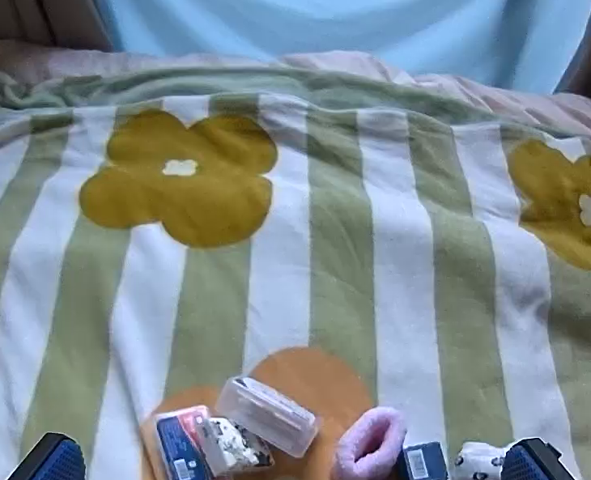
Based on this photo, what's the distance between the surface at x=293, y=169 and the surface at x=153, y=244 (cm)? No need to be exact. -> 20 cm.
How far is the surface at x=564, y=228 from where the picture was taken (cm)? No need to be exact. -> 59 cm.
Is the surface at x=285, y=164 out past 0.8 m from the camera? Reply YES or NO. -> NO.
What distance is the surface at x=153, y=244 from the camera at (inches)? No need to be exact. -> 21 in.
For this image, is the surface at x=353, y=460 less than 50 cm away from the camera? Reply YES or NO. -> YES.
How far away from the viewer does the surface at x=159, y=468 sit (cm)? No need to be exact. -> 37 cm.
